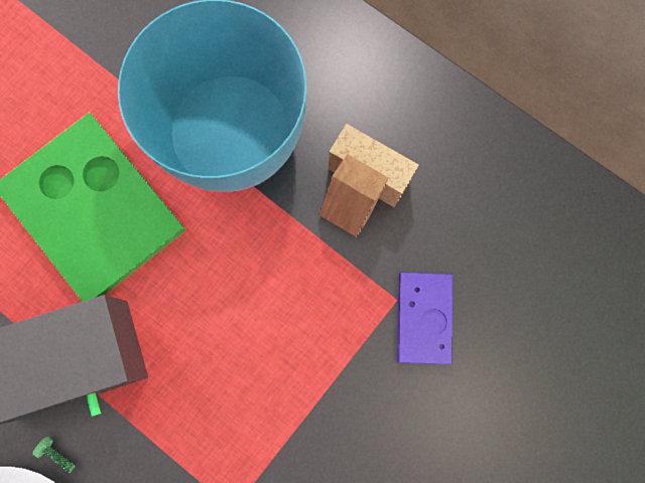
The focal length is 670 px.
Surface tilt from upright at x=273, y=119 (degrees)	90°
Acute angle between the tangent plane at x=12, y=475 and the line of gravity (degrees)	61°
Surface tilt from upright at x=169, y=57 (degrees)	9°
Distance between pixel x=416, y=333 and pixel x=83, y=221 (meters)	0.34 m
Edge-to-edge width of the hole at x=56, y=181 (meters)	0.03 m
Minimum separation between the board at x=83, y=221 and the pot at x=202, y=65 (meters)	0.03 m
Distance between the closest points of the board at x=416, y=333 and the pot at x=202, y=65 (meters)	0.15 m
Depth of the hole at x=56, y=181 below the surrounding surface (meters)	0.01 m
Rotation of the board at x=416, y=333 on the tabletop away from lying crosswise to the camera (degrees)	88°
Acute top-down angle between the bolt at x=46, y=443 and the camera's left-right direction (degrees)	35°
